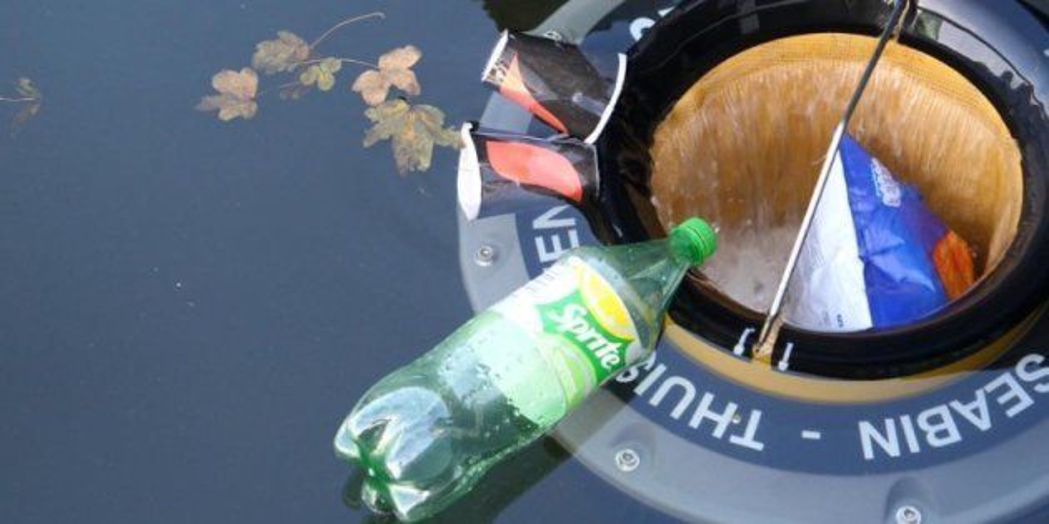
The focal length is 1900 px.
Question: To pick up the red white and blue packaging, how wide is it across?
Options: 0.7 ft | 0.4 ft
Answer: 0.4 ft

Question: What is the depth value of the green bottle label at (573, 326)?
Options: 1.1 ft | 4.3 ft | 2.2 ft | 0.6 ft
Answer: 4.3 ft

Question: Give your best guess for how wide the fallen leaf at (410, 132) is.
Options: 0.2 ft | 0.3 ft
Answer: 0.2 ft

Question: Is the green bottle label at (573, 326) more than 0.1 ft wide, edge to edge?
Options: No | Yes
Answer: Yes

